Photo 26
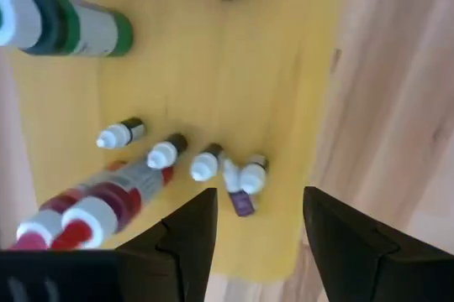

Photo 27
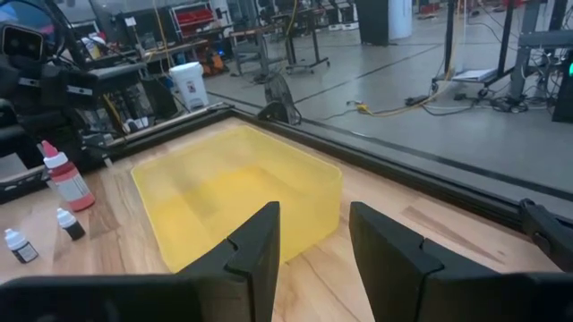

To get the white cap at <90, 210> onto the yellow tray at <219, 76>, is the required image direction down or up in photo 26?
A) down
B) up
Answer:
B)
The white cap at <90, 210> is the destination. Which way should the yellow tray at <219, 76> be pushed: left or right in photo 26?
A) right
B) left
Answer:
B)
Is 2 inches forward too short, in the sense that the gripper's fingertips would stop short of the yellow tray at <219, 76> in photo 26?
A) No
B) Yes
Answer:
B)
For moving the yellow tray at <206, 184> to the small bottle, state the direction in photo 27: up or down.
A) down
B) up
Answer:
A)
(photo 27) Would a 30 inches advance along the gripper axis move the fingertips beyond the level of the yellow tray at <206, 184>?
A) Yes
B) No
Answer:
A)
